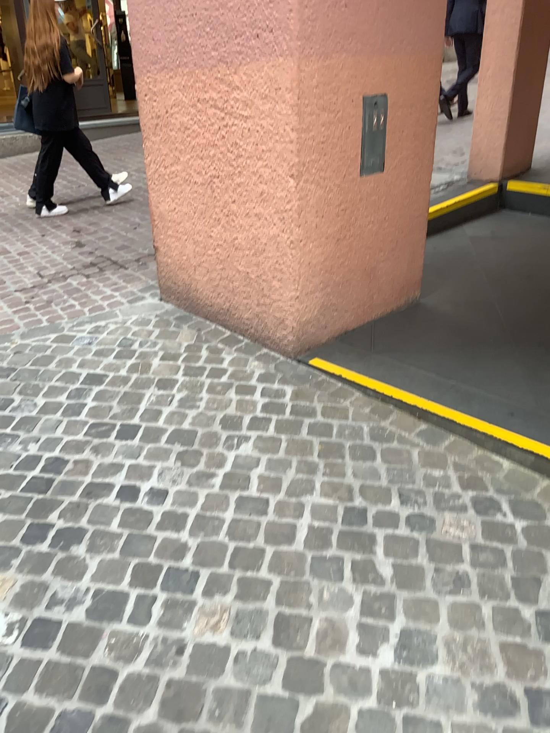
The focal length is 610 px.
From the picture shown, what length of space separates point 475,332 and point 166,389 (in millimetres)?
1432

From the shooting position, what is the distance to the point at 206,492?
1.98 metres

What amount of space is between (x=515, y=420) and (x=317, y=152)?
4.06ft

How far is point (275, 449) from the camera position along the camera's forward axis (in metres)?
2.15

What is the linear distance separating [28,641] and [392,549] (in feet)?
3.27

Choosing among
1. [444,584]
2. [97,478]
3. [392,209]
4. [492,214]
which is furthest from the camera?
[492,214]

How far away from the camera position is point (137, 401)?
243cm

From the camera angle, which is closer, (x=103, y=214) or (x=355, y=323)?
(x=355, y=323)

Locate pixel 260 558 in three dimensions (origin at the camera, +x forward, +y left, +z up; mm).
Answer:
(1744, 38, -571)

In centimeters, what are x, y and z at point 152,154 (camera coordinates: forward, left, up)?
(286, 57, 95)

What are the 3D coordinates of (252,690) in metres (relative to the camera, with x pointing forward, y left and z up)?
(1.42, 0.05, -0.77)

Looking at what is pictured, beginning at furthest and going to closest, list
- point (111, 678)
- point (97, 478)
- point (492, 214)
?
point (492, 214) → point (97, 478) → point (111, 678)

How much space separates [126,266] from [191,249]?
1011 mm

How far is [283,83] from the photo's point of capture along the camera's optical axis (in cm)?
219

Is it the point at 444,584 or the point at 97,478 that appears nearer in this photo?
the point at 444,584

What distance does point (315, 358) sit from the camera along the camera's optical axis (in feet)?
8.71

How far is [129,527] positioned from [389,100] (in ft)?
6.40

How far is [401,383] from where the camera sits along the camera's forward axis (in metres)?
2.41

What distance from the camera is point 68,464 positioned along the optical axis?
2.12 metres

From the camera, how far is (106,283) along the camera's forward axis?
3.51 m

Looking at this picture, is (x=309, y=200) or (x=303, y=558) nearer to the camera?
(x=303, y=558)

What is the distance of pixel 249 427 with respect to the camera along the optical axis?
227 cm

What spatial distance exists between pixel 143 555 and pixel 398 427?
100 centimetres
